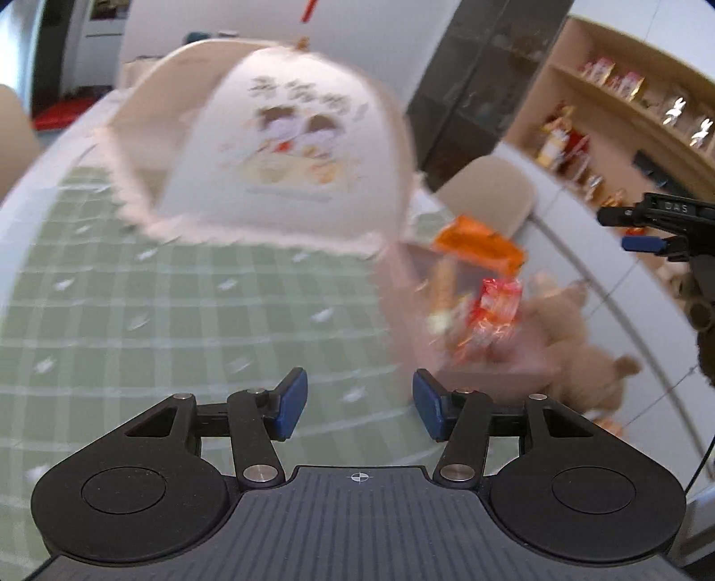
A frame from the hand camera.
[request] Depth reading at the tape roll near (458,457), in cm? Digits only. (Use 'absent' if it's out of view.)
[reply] absent
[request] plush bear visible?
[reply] Yes.
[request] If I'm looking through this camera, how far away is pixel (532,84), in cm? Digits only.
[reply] 115.3
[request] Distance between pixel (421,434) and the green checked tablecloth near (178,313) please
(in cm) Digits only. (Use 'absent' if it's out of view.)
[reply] 26.8
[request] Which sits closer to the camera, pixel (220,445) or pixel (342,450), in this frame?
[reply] pixel (220,445)
